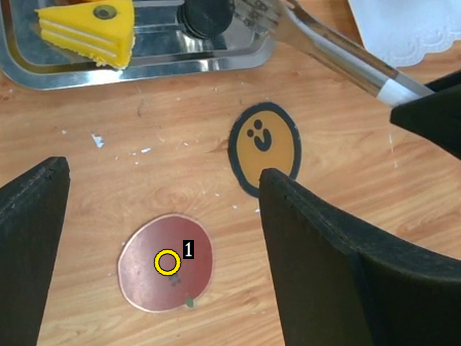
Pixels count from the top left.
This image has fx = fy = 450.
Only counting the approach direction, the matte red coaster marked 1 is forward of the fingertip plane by 2.7 inches.
